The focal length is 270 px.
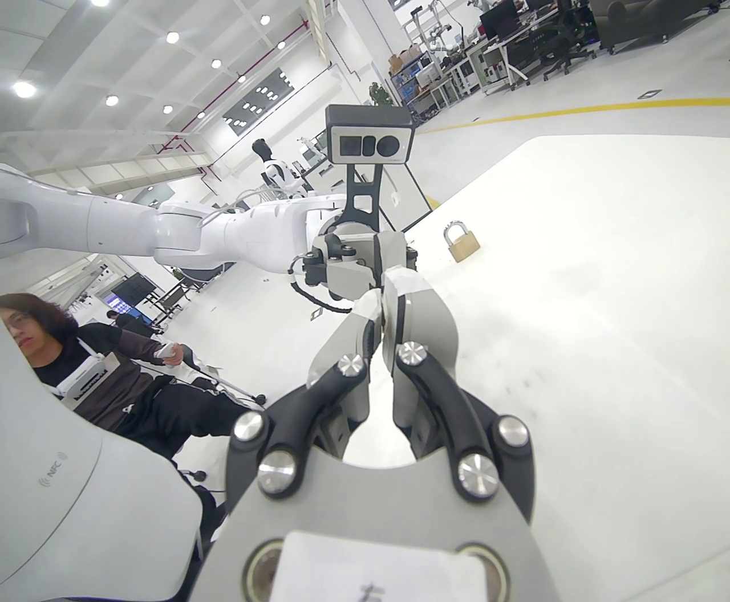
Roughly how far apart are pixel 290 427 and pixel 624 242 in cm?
36.7

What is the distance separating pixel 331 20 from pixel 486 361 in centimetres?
677.9

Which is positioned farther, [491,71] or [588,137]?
[491,71]

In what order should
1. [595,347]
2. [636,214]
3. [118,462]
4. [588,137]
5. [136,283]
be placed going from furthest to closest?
[136,283]
[588,137]
[118,462]
[636,214]
[595,347]

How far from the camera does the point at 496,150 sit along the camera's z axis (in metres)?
2.59

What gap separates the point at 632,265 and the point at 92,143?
633.5 centimetres

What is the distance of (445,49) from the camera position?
175.22 inches

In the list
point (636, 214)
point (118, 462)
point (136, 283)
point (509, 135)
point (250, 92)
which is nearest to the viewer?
point (636, 214)

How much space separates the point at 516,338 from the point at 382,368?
16.9 cm

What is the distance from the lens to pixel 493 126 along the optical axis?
10.454ft

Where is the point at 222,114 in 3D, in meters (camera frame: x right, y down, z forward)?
(-3.104, -3.425, 5.189)

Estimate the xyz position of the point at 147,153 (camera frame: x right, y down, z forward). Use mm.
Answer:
(-4495, -2604, 4946)

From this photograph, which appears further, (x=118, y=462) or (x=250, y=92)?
(x=250, y=92)

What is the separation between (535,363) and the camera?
0.822 feet

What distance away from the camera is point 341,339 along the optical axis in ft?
0.31

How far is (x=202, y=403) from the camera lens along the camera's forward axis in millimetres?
1034

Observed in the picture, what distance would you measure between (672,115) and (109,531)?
2.73 meters

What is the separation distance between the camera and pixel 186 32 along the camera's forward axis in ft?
11.10

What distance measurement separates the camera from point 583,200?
1.210 feet

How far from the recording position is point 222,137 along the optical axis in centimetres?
535.9

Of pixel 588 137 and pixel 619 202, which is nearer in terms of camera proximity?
pixel 619 202

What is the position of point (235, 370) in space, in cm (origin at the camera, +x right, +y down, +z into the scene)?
(-115.3, 68.7, 216.1)

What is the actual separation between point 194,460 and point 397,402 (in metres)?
2.18
